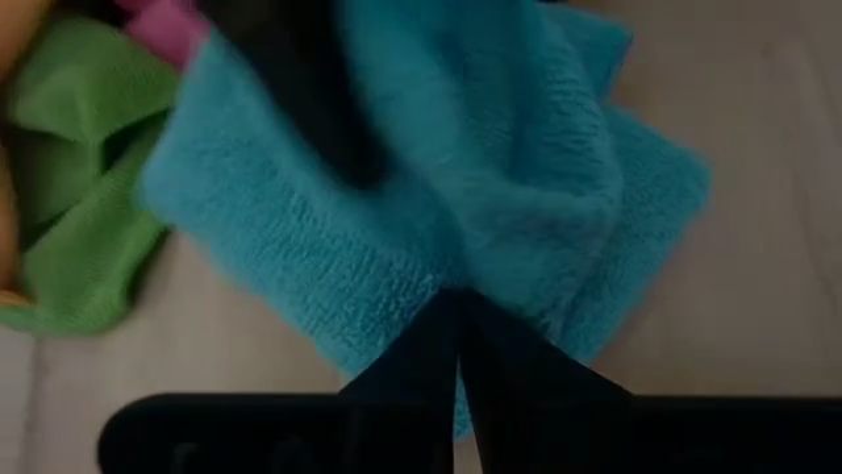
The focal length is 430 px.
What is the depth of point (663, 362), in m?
0.106
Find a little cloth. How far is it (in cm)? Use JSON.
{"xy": [92, 87], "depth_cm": 14.1}
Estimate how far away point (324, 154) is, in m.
0.093
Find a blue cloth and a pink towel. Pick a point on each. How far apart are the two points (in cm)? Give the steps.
Blue cloth: pixel (540, 198), depth ≈ 9.9 cm
Pink towel: pixel (167, 26), depth ≈ 15.8 cm
Gap in the image plane ≈ 14.2 cm
Depth gap = 15.8 − 9.9 = 5.9 cm
Distance = √(gap in the image plane² + depth gap²) = √(14.2² + 5.9²) = 15.4 cm
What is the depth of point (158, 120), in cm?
15.5
